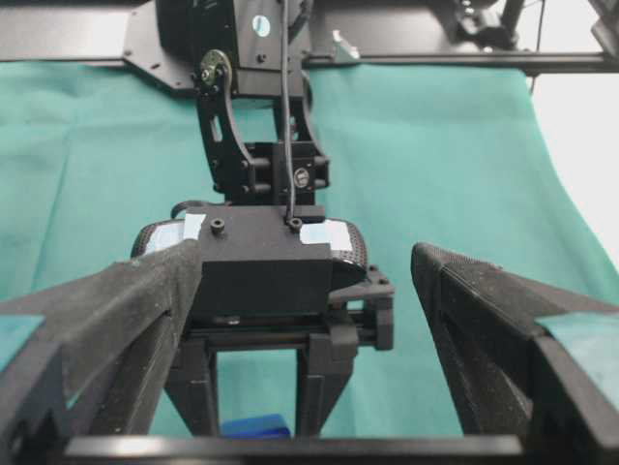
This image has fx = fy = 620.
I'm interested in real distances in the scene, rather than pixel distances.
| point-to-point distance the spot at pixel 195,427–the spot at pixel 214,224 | 4 inches |
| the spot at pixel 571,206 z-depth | 22 inches |
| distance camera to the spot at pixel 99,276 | 5 inches |
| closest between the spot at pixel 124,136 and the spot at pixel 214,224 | the spot at pixel 214,224 |
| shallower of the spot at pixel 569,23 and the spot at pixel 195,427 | the spot at pixel 195,427 |
